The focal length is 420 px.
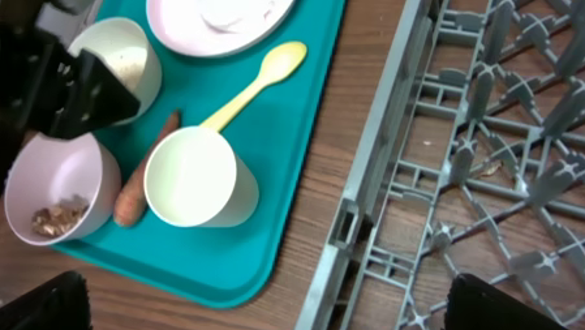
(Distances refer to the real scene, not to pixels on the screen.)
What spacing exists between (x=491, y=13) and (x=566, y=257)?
19.5 centimetres

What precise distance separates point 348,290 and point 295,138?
138 millimetres

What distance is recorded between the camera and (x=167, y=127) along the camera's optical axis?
41.5 cm

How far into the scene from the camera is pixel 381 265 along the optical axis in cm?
33.5

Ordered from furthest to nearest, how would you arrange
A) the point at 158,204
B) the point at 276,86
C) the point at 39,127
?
the point at 276,86 > the point at 158,204 > the point at 39,127

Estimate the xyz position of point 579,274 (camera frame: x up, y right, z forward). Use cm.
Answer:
(-7.4, 19.3, 30.1)

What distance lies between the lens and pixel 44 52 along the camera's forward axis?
0.872 ft

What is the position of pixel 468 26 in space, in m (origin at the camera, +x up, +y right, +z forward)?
(0.116, 0.147, 0.358)

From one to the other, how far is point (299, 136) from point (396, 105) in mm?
110

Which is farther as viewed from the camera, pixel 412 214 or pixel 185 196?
pixel 412 214

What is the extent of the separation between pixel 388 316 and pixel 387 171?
109 millimetres

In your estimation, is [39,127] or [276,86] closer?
[39,127]

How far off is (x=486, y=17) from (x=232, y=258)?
0.295 metres

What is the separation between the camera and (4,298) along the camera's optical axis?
1.424 ft

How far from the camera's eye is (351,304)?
322 mm

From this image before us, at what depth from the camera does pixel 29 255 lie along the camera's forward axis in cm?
44.1

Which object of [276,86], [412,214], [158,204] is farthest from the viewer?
[276,86]

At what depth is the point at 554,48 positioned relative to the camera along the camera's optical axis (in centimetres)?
34.5

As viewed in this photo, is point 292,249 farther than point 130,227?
No

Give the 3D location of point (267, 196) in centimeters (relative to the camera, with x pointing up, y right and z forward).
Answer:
(-2.8, -2.3, 38.1)

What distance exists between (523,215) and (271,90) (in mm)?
236

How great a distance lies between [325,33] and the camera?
1.342ft

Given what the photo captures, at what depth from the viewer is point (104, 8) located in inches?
19.62
